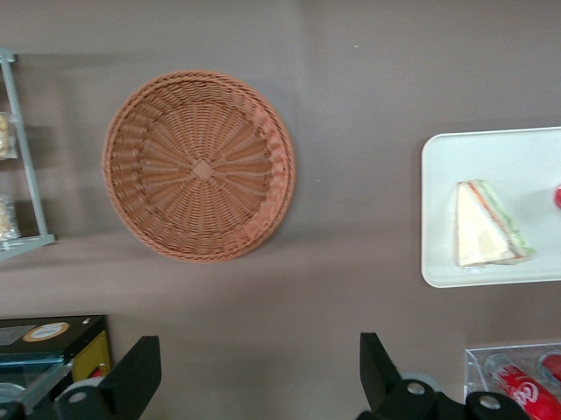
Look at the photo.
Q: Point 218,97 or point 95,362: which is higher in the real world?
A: Point 95,362
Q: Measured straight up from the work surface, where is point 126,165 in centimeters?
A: 3.2 cm
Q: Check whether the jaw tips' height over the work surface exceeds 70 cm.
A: No
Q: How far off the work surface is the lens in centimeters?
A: 58.0 cm
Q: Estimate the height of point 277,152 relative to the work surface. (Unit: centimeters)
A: 3.7 cm
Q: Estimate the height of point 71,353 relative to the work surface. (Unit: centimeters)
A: 11.3 cm
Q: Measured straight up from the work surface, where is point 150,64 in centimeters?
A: 0.0 cm
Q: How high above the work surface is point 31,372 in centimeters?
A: 13.6 cm
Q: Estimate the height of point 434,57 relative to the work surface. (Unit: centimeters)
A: 0.0 cm
